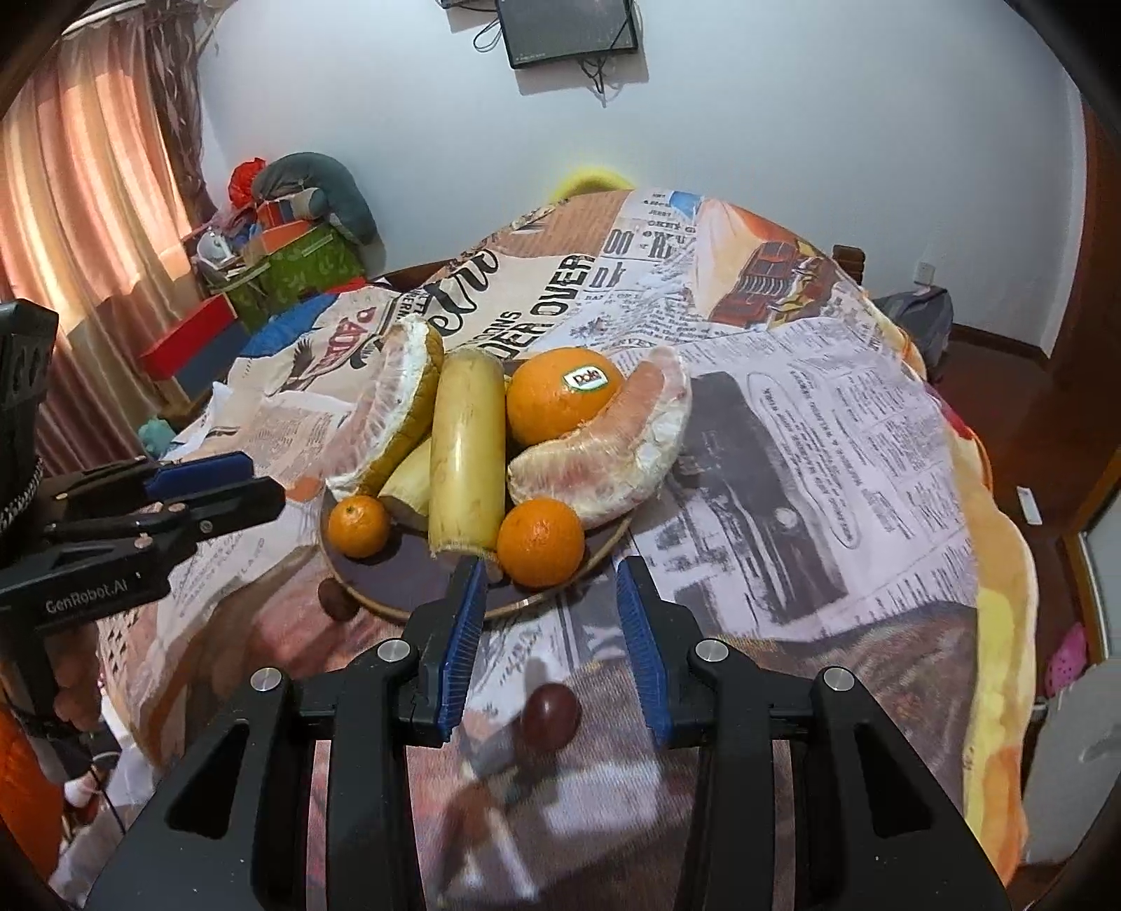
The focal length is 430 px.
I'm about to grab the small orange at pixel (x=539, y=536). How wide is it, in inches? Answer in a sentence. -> In reality, the small orange at pixel (x=539, y=536) is 1.4 inches wide.
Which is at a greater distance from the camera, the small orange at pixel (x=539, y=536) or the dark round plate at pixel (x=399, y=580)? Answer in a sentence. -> Of the small orange at pixel (x=539, y=536) and the dark round plate at pixel (x=399, y=580), the camera is farther from the dark round plate.
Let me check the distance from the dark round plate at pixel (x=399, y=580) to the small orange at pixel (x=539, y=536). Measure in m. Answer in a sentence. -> Between the dark round plate at pixel (x=399, y=580) and the small orange at pixel (x=539, y=536), the distance is 0.085 meters.
